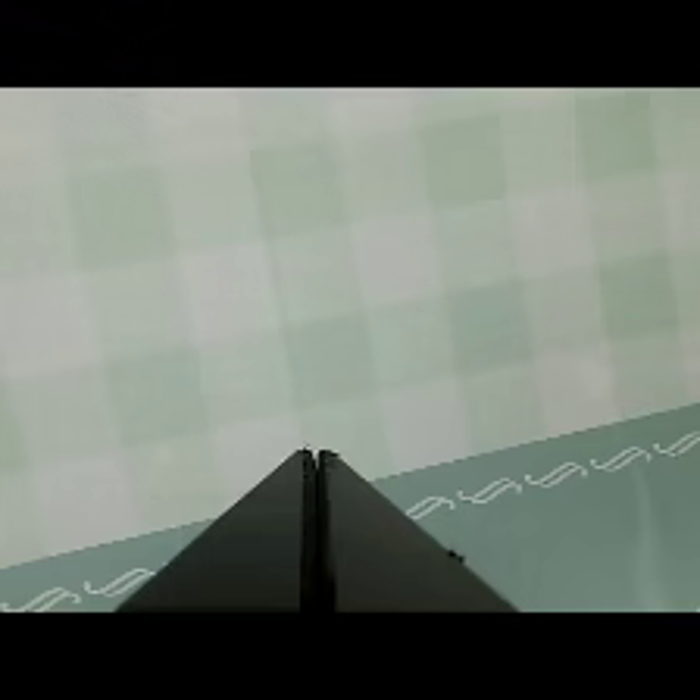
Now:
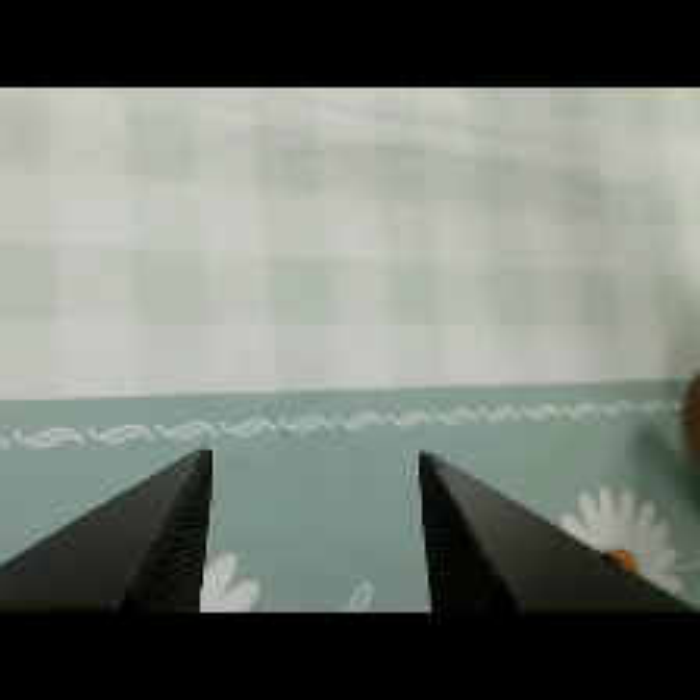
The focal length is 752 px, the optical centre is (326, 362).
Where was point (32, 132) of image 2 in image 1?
out of view
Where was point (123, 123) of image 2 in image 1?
[58, 199]
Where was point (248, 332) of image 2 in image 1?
[262, 431]
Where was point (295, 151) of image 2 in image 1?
[294, 171]
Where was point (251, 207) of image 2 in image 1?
[244, 267]
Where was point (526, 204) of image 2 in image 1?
[648, 153]
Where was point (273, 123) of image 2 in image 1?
[258, 139]
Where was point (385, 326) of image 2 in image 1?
[446, 380]
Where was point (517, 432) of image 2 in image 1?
[643, 479]
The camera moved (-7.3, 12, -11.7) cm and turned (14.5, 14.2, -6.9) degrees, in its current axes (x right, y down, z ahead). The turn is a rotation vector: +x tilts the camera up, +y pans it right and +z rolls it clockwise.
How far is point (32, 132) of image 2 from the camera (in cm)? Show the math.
Match in image 1: out of view, so can't triangulate
Estimated depth ≈ 38.3 cm
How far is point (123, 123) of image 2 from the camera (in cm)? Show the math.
Match in image 1: (58, 199)
Lens distortion: small
Without the rotation = (58, 199) rotated by (-14.5, -14.2, 6.9) degrees = (-152, 338)
Shift in x = -152 - 123 = -275 px
Pixels from centre = -152 - 326 = -478 px
Depth = (focal length * move right - pixels from centre * move ahead) / shift = (752 * (-7.3) - (-478) * (-11.7)) / (-275) = (-5489.6 - 5592.6) / (-275) = -11082.2 / (-275) = 40.3 cm
